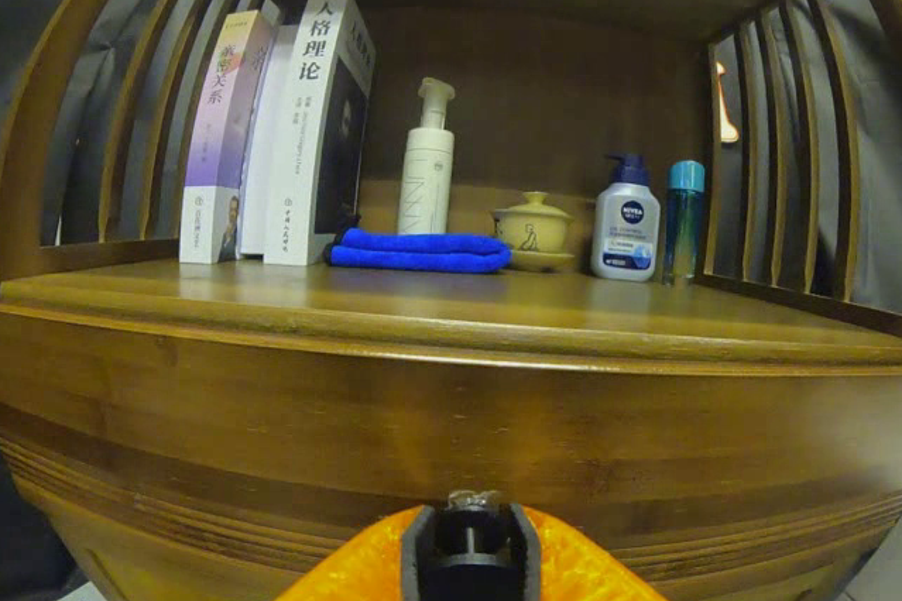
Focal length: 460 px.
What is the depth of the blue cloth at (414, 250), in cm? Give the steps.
Physical size: about 13.3 cm
Endpoints: (331, 247), (509, 255)
Size in pixels = sqrt((509 - 331)^2 + (255 - 247)^2) = 178 px
Distance from the camera = focal length * physical size / size in pixels = 460 * 13.3 / 178 = 34.4 cm
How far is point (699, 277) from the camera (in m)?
0.48
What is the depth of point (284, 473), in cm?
15.3
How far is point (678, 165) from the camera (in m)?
0.39
